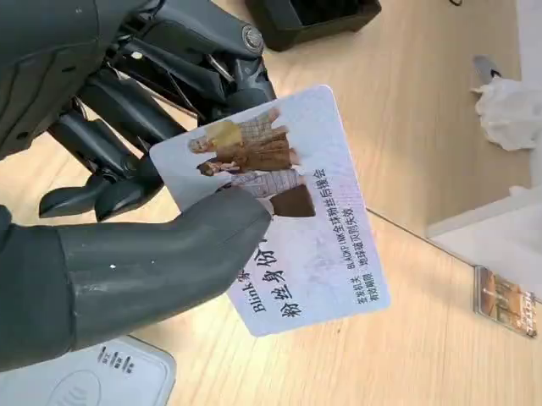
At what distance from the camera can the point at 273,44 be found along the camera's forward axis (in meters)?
0.375

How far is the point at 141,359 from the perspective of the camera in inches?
7.96

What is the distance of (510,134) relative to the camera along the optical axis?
1.796 feet

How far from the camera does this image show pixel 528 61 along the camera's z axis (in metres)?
0.664

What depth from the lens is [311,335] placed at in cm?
29.7
